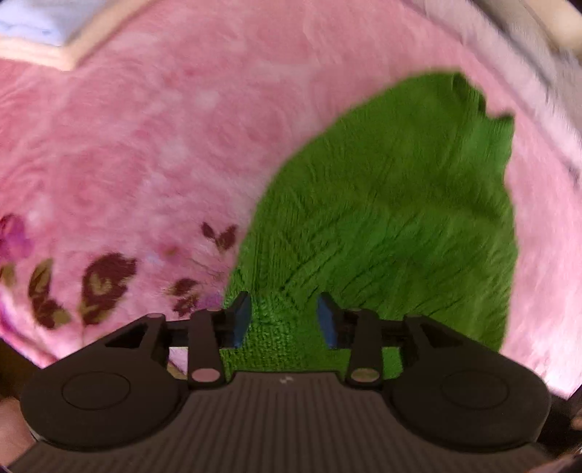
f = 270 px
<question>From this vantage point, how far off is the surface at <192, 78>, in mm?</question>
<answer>That's 207 mm.</answer>
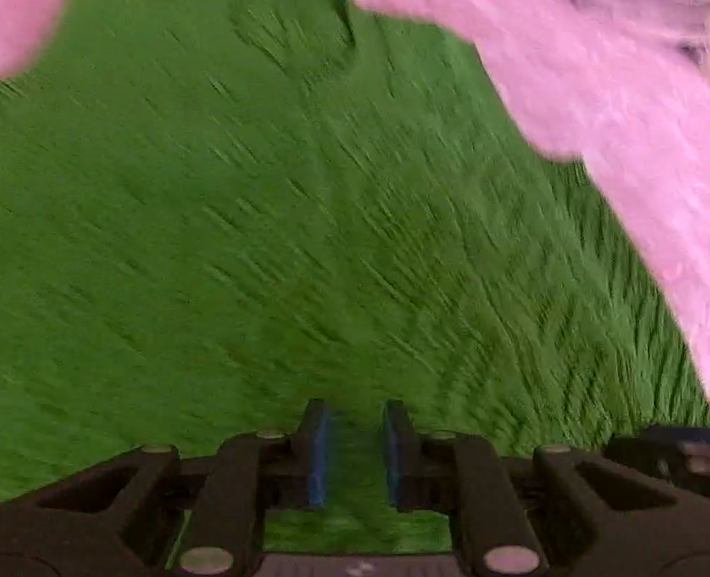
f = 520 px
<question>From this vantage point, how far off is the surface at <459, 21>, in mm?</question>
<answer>That's 475 mm.</answer>
